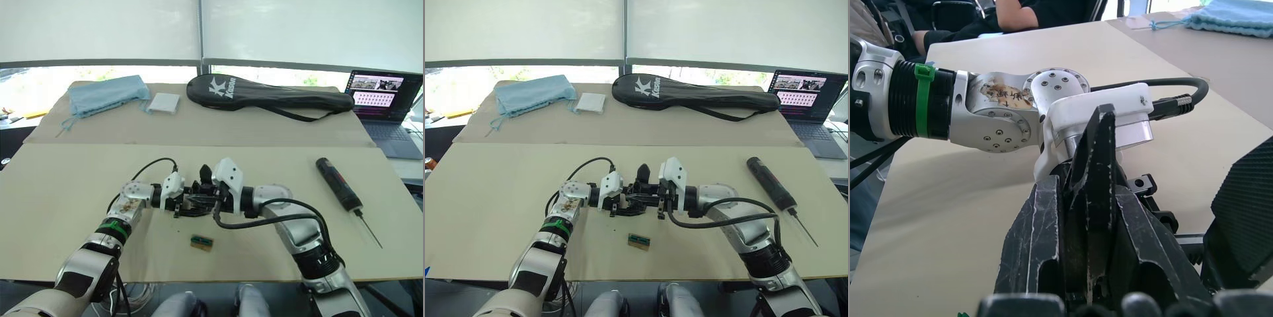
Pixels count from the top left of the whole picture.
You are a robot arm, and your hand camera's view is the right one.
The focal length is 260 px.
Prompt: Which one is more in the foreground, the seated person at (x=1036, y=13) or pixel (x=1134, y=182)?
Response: I'd say pixel (x=1134, y=182).

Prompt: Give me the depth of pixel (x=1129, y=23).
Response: It's 59.3 centimetres away.

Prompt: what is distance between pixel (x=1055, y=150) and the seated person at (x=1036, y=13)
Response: Around 98.9 centimetres.

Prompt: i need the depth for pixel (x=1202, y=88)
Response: About 13.9 centimetres from the camera.

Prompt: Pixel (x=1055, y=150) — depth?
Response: Approximately 14.2 centimetres.

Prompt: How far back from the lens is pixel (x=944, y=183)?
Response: It's about 24.0 centimetres away.

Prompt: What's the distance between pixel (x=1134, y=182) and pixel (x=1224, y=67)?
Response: That's roughly 33.5 centimetres.

